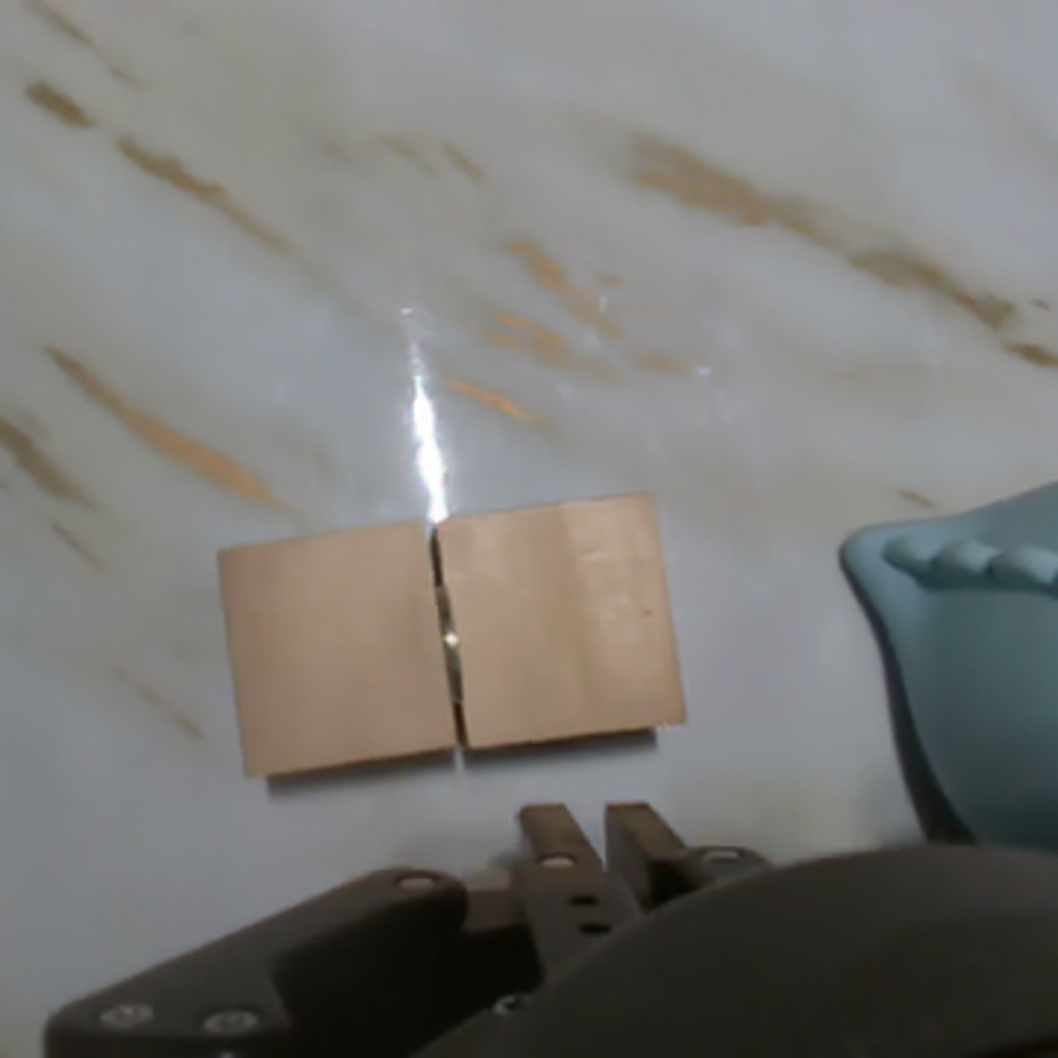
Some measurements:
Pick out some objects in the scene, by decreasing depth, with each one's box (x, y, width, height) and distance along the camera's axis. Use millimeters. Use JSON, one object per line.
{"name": "wooden block", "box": [220, 523, 236, 253], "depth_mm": 285}
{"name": "wooden block", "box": [438, 497, 247, 252], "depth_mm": 284}

